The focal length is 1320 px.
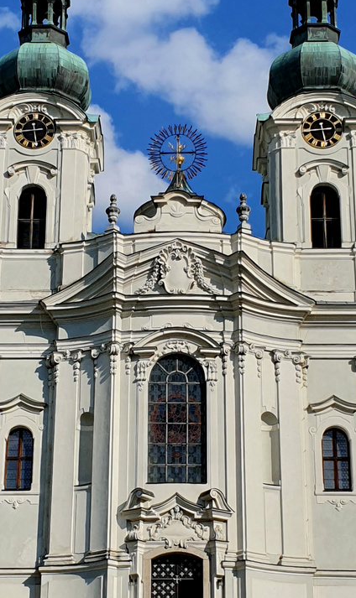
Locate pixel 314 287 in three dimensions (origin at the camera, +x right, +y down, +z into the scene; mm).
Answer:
(4164, -358, 40212)

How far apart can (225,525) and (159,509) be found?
1852 millimetres

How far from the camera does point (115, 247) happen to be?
128 feet

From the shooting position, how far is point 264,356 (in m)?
38.3

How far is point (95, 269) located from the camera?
3865 centimetres

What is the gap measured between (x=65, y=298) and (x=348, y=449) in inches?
371

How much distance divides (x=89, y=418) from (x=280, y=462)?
5648mm

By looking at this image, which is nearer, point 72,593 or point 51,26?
point 72,593

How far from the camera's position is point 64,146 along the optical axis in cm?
4174

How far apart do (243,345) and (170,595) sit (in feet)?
24.2

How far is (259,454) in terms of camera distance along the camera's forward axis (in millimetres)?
37166

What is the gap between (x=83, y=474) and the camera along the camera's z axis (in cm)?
3733

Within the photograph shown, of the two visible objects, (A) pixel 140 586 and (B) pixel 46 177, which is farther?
(B) pixel 46 177

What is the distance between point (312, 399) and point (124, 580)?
26.2 ft

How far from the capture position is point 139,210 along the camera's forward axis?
133ft

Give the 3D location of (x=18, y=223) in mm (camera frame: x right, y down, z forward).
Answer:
(-5018, -2369, 41367)

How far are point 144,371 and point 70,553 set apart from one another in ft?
18.1

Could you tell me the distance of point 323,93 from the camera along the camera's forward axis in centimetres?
4185

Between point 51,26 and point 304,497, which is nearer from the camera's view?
point 304,497

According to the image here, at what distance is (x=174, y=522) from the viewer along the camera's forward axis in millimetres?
35937

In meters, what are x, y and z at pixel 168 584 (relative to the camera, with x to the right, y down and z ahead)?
(-0.26, 7.76, 35.65)
